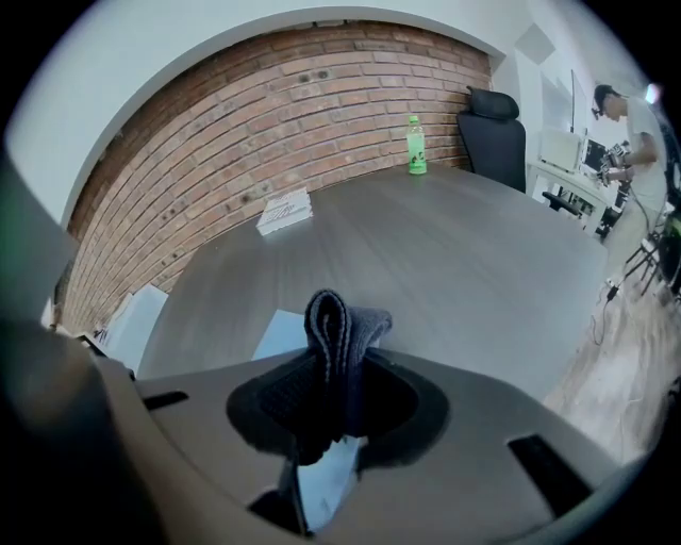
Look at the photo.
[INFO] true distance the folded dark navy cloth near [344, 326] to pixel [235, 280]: 33.7 cm.
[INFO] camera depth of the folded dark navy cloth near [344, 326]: 9.6 cm.
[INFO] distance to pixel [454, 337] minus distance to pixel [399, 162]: -49.3 cm.
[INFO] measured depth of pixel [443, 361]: 13.2 cm.
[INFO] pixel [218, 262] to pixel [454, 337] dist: 58.2 cm.
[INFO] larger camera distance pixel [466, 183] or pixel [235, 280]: Pixel [466, 183].
